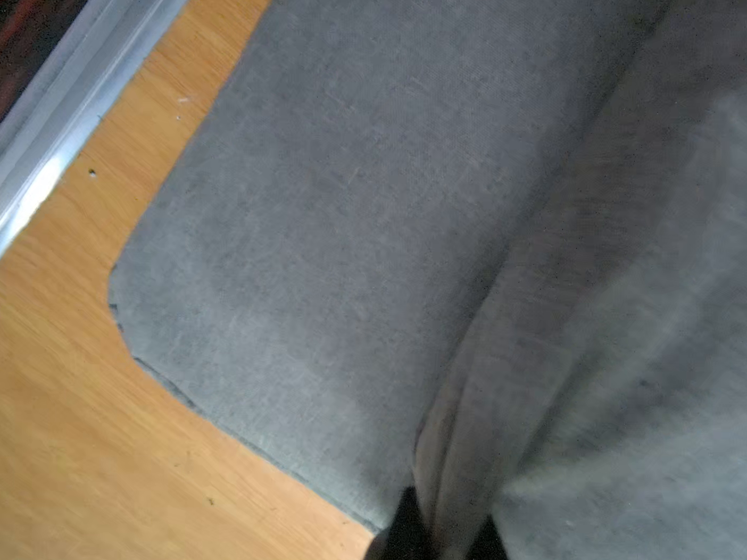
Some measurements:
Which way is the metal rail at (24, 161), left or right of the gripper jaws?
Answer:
Hmm, left.
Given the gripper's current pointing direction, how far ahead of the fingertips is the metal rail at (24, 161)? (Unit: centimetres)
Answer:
10.7 cm along the approach axis.
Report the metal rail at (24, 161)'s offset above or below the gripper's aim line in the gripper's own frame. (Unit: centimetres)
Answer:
Shift 6.6 cm up.
